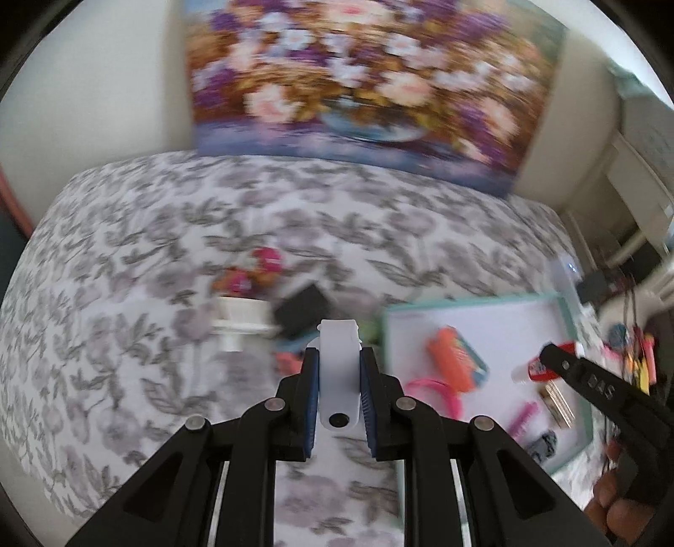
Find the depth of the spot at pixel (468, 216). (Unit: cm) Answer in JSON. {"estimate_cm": 36.3}
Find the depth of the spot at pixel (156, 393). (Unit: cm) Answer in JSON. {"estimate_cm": 20.7}
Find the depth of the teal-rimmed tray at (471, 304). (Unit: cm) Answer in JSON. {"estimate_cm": 25.9}
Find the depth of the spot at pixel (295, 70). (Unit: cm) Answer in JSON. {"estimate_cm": 27.5}
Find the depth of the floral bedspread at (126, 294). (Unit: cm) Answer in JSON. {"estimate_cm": 25.4}
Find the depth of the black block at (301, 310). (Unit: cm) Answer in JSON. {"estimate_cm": 22.7}
